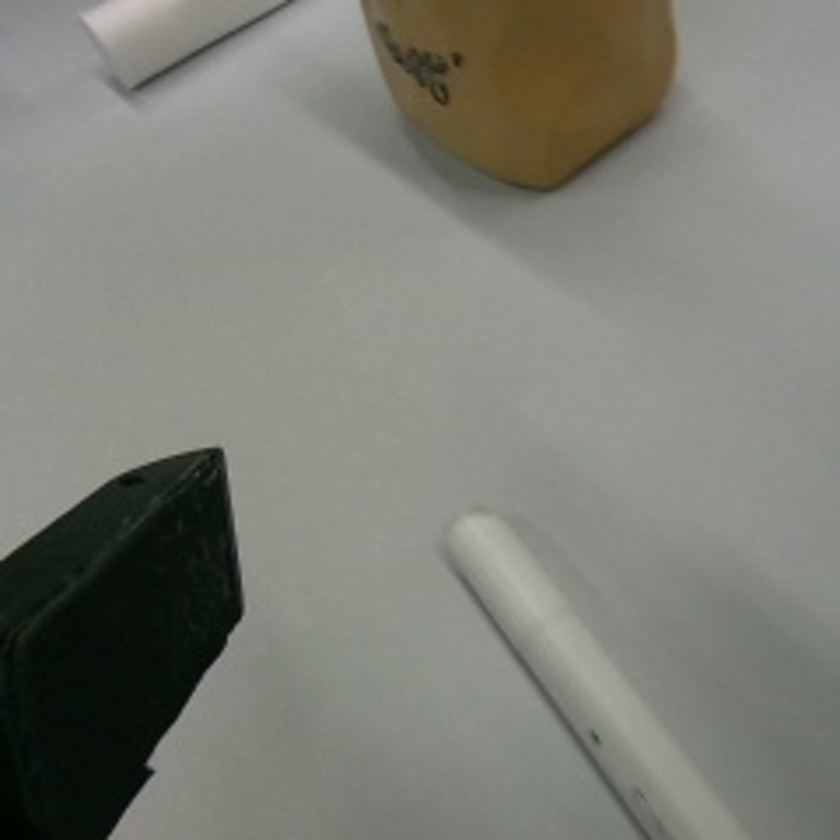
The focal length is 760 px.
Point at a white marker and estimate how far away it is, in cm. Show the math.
Location: (663, 789)
Opposite edges: (562, 708), (615, 668)
Size in pixels = sqrt((615 - 562)**2 + (708 - 668)**2) = 66 px
True size ~ 1.1 cm
Depth = focal length * true size / size in pixels = 760 * 1.1 / 66 = 12.7 cm
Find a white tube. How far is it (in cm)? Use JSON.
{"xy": [152, 33], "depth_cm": 24.5}
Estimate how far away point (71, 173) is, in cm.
23.8
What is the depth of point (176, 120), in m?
0.244
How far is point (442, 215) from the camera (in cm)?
20.5
